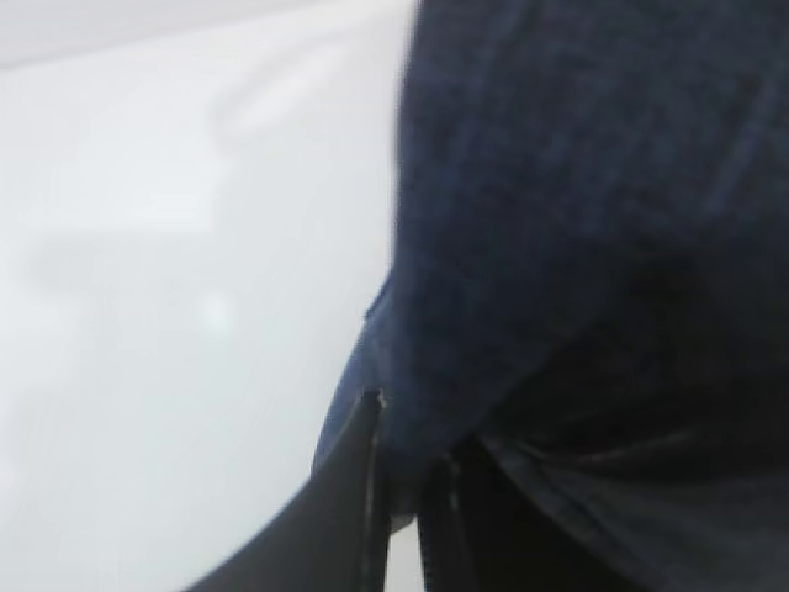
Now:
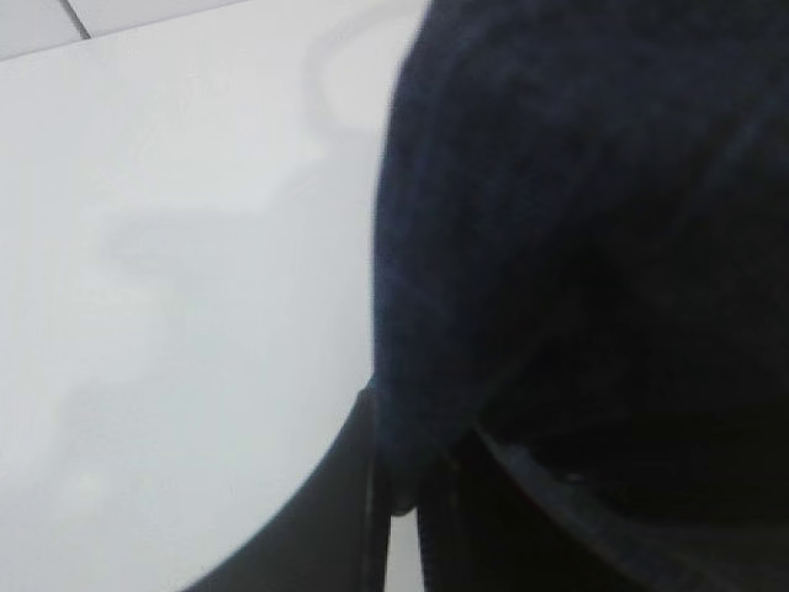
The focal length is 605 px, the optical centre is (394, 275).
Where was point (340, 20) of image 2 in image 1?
[250, 79]
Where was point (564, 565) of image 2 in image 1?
on the gripper
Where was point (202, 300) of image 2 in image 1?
[115, 339]
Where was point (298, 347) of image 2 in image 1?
[207, 380]
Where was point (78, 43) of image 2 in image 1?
out of view
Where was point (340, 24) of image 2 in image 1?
[250, 82]
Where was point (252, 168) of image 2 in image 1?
[164, 215]
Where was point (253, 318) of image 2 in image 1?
[164, 355]
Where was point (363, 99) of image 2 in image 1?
[270, 152]
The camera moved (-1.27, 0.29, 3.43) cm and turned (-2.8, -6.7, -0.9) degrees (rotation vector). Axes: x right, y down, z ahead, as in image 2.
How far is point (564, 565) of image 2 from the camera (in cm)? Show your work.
Match in image 1: it moves with the camera, so can't triangulate
Depth by eye ≈ 6.5 cm
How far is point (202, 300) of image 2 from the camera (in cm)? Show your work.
Match in image 1: (115, 339)
Lens distortion: small
Without the rotation = (115, 339) rotated by (2.8, 6.7, 0.9) degrees = (197, 303)
Parallax in x = 197 − 202 = -5 px, too small to triangulate
Depth by eye ≈ 26.0 cm
